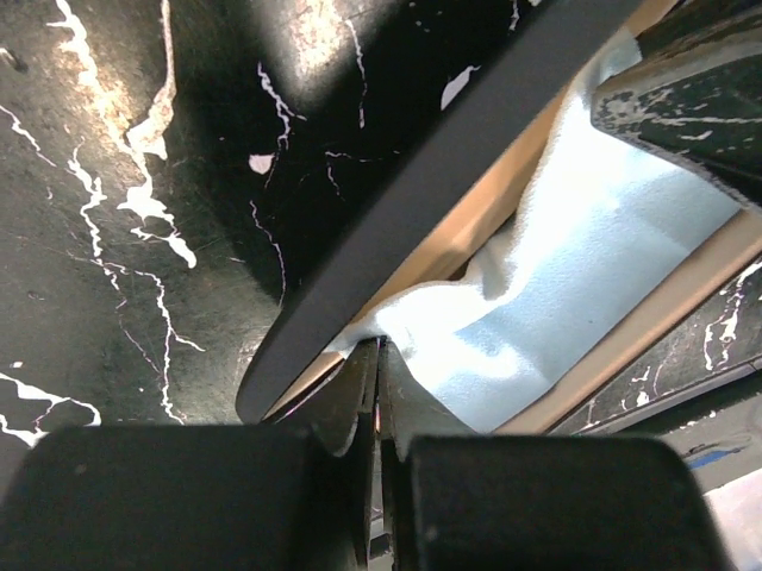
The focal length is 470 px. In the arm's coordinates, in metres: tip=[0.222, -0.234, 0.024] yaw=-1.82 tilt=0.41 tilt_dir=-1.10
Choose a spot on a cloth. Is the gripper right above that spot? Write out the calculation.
Cloth: pixel (610, 217)
Going straight down, the gripper lands at: (363, 321)
Error right in the picture ≈ 0.076 m
Error up in the picture ≈ 0.039 m
Picture right, in the arm's axes = (cos(yaw), sin(yaw)) = (cos(-1.82), sin(-1.82)) = (-0.247, -0.969)
Picture up, in the arm's axes = (-sin(yaw), cos(yaw)) = (0.969, -0.247)
Move = error right · picture right + error up · picture up = 0.076 · (-0.247, -0.969) + 0.039 · (0.969, -0.247) = (0.019, -0.083) m
New position = tip + move = (0.222, -0.234) + (0.019, -0.083) = (0.241, -0.317) m
Length of the move = √(0.019² + (-0.083)²) = 0.085 m
Lined up (within 0.02 m)? 0.085 ≥ 0.02, so no
